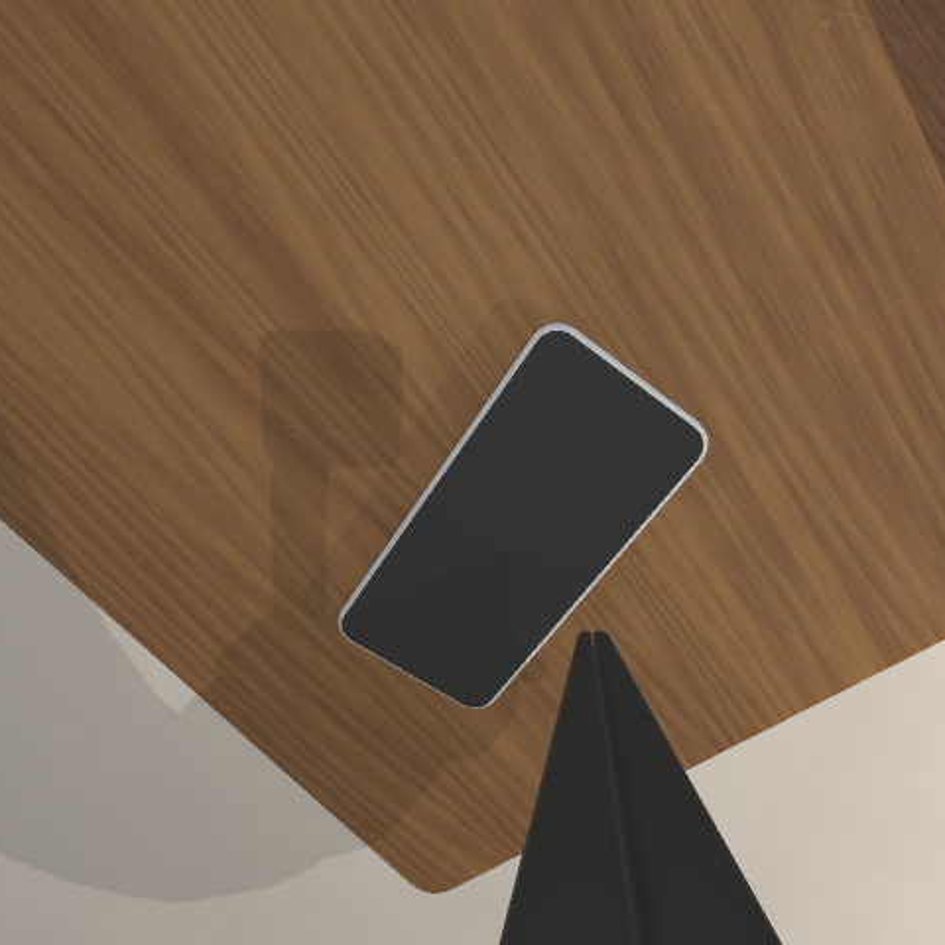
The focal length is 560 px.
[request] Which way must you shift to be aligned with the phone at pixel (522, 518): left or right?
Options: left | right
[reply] left
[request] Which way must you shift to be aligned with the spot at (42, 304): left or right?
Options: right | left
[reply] left
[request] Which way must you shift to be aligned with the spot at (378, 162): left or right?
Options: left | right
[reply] left
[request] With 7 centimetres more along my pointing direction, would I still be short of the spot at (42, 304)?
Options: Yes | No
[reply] Yes
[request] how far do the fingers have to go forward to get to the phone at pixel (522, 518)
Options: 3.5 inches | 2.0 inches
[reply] 3.5 inches
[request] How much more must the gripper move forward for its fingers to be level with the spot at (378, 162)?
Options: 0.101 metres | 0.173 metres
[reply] 0.101 metres
